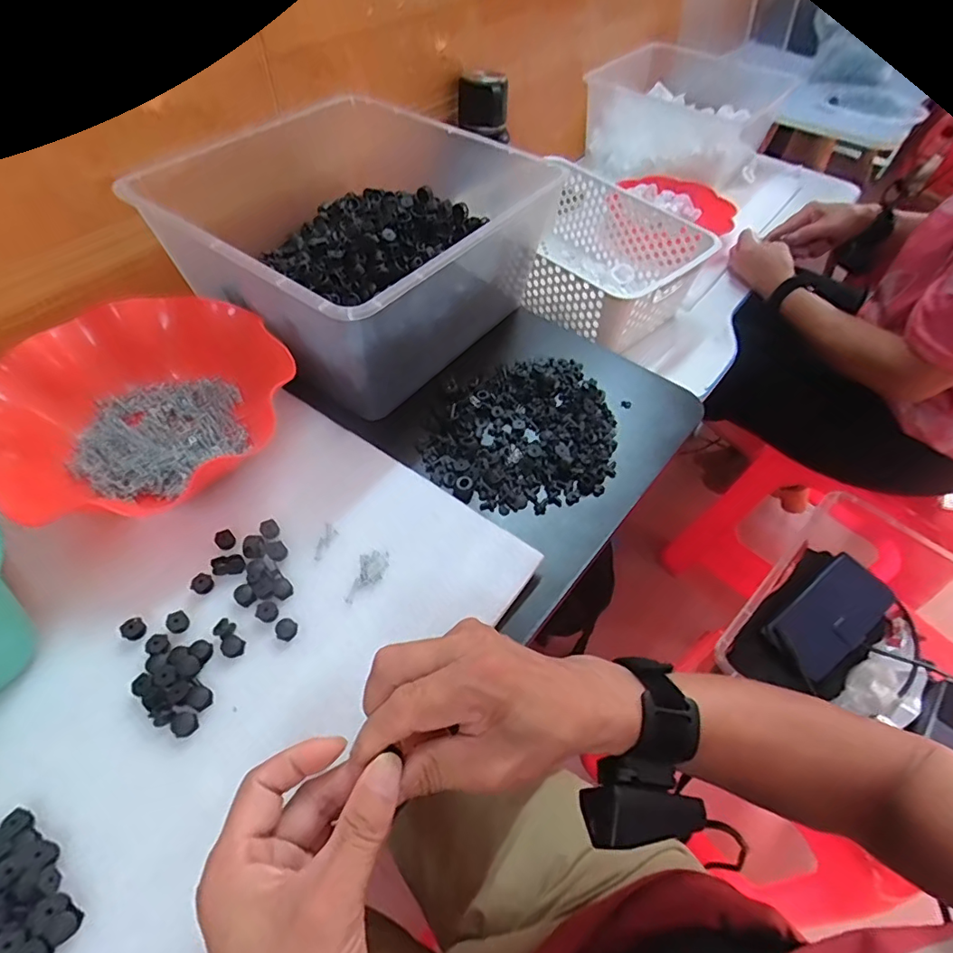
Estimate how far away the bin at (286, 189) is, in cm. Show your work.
Opposite edges: (117, 179), (402, 403)
Physical size ~ 36.2 cm
Apparent size = sqrt((402 - 117)**2 + (403 - 179)**2) = 362 px
Focal length ~ 530 px
Distance = focal length * physical size / apparent size = 530 * 36.2 / 362 = 53.0 cm
